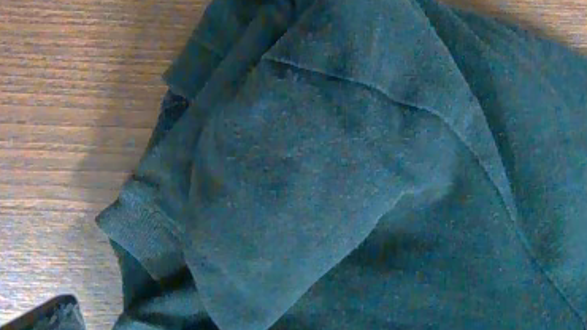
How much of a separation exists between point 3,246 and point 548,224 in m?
0.232

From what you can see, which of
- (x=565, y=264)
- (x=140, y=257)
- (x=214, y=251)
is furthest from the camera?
(x=565, y=264)

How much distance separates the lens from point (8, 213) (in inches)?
8.53

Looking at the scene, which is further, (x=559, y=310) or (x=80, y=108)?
(x=559, y=310)

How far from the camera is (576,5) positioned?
21.4cm

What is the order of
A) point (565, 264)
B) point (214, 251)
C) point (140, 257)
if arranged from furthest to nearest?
point (565, 264)
point (140, 257)
point (214, 251)

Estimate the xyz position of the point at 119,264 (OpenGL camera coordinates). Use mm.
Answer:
(-68, -39, -214)

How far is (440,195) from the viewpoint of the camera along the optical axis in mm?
214

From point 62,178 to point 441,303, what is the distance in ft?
0.555

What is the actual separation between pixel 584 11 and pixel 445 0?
2.60 inches

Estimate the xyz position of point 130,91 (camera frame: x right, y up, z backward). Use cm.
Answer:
(-6.4, 2.9, -20.9)

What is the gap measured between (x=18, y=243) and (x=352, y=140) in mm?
143

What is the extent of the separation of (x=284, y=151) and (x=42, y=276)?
0.121 meters

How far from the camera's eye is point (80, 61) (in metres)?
0.205

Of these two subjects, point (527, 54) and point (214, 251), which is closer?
point (214, 251)

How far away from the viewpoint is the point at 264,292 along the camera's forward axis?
19.4 cm

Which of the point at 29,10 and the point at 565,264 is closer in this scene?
the point at 29,10

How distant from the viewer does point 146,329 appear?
0.211 meters

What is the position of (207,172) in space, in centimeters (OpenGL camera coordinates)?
(-3.0, -0.2, -18.4)

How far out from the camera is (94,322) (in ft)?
0.758

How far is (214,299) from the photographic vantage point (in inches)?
7.64

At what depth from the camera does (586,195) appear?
226 millimetres

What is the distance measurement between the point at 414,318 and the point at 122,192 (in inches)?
5.30
